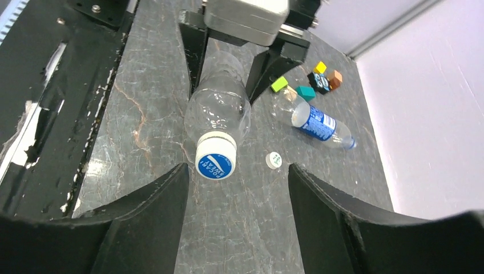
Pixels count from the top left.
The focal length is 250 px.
The fingertips would draw even with the label seen at (319, 125) after a forward move of 0.25 m.
The left-right offset of the label seen at (319, 125) with respect to the end effector is 0.16 m to the right.
The lateral correction needed for the small white cap seen at (273, 158) is to the right.
The depth of the small white cap seen at (273, 158) is 0.45 m.
In the gripper's forward direction, the gap from the tips to the bottle seen at (217, 114) measures 0.06 m.
From the hand's current position, the bottle seen at (217, 114) is to the left.
